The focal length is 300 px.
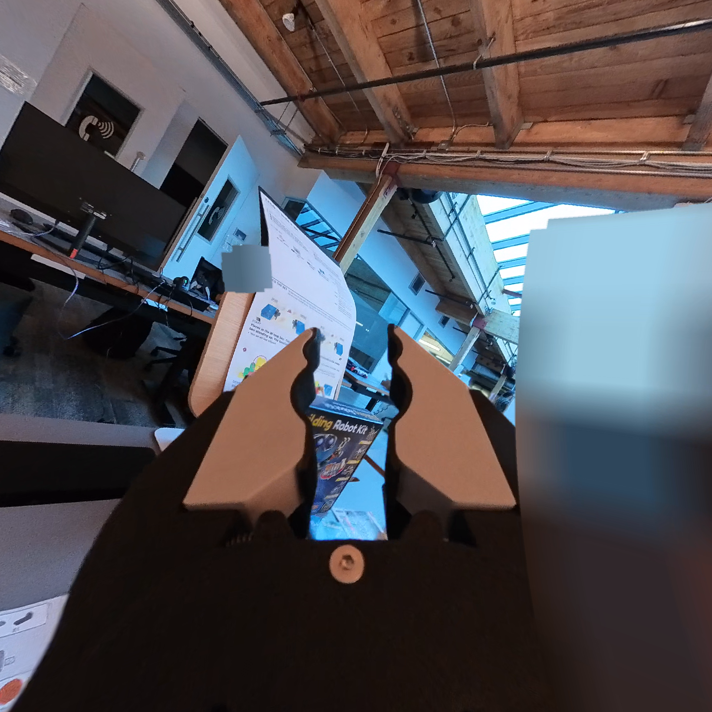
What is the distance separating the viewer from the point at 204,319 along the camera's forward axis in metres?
1.574

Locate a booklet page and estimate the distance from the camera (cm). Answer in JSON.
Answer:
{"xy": [23, 647], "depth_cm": 23.3}

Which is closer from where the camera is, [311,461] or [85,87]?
[311,461]

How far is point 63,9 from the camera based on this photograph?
2653mm

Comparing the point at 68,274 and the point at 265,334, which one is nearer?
the point at 265,334

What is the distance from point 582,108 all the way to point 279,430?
11.261 feet

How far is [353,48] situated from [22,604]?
367.7 cm

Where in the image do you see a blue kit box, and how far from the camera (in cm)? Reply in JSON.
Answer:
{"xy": [341, 454], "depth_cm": 56.1}

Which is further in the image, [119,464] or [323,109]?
[323,109]

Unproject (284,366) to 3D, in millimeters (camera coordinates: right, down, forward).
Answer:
(-25, 4, 105)

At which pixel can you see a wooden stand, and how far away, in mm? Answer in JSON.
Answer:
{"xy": [216, 358], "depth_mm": 443}

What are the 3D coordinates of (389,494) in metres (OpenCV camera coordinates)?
(0.009, 0.037, 0.080)

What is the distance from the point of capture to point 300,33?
3.078 meters

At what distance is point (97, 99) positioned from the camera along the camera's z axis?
9.648 ft

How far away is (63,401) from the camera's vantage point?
155.6cm

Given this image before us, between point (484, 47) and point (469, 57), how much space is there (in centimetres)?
54.4

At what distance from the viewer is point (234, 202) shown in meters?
4.081

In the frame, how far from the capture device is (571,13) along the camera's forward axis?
1847mm

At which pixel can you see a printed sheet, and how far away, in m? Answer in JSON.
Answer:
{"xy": [304, 308], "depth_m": 0.573}

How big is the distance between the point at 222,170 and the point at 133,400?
9.596ft

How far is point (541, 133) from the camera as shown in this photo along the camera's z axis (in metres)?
2.535
